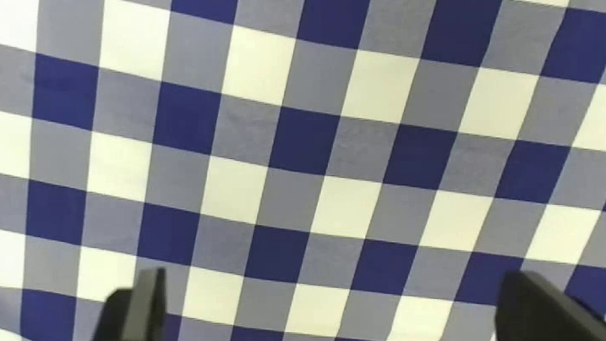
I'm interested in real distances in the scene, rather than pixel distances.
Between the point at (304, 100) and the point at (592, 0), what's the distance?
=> about 0.185 m
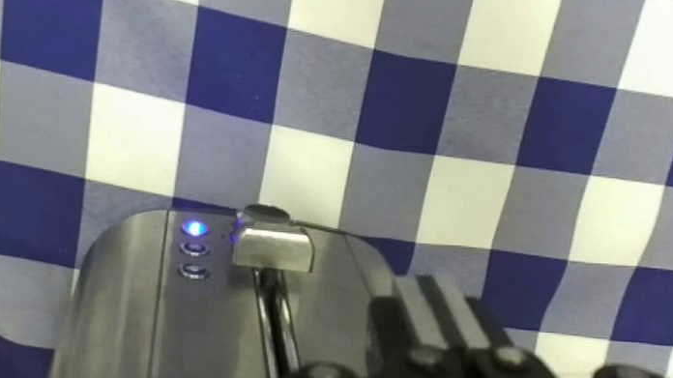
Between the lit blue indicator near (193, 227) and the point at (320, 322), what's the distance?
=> about 0.081 m
